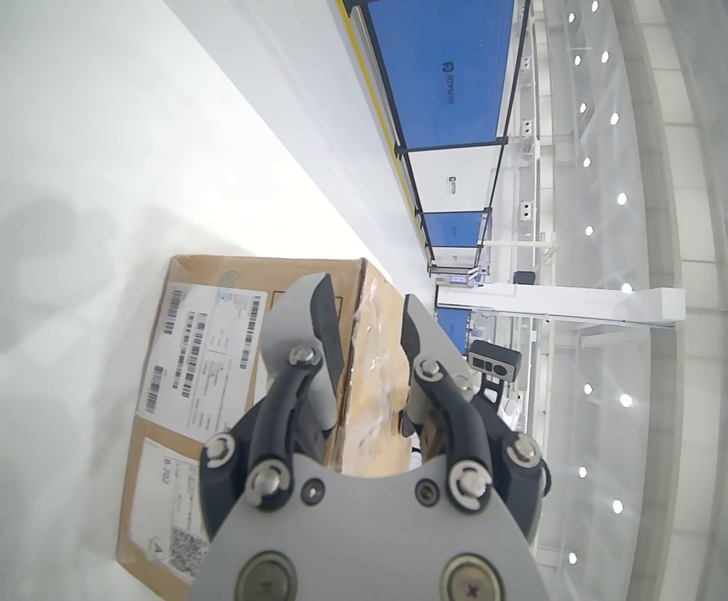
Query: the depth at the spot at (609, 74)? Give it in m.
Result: The depth is 4.383 m.
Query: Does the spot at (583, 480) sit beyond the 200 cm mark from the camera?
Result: yes
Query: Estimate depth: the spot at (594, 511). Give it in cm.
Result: I'd estimate 431.5 cm.
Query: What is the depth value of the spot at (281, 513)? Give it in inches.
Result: 2.1 in, roughly.
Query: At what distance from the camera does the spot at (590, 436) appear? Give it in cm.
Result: Approximately 474.5 cm.
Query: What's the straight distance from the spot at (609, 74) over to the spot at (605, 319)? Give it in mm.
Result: I get 4501 mm.
